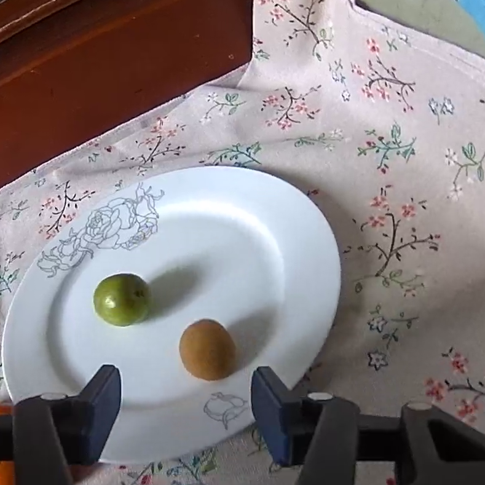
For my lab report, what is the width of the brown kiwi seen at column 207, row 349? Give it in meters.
Roughly 0.025 m.

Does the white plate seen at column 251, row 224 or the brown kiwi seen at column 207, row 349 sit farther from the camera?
The white plate is more distant.

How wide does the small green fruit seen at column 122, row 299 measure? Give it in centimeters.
Probably around 3.2 cm.

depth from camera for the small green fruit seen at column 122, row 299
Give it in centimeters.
Somewhere near 24.1 cm.

